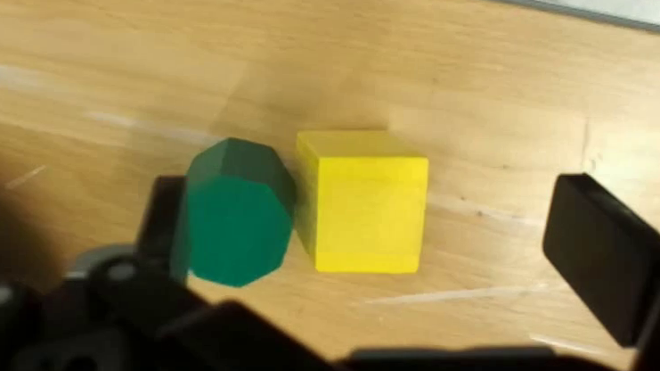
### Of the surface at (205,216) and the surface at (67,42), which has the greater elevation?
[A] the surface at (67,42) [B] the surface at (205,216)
B

